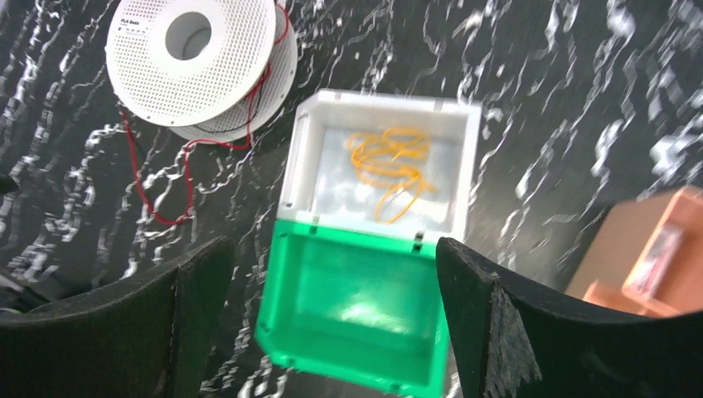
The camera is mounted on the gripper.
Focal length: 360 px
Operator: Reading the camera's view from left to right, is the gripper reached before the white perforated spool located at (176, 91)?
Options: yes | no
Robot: no
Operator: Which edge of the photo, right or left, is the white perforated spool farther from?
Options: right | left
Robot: right
